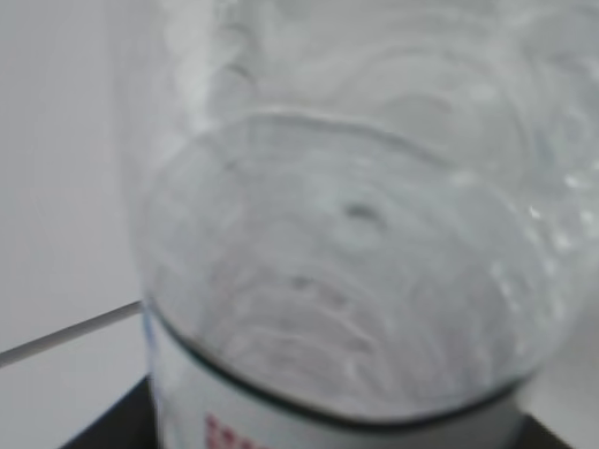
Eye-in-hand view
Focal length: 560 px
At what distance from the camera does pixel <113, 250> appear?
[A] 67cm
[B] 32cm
B
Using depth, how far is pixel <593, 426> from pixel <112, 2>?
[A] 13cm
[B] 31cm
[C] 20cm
B
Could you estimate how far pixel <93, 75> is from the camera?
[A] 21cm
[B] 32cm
B
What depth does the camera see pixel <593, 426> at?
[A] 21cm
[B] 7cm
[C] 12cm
A
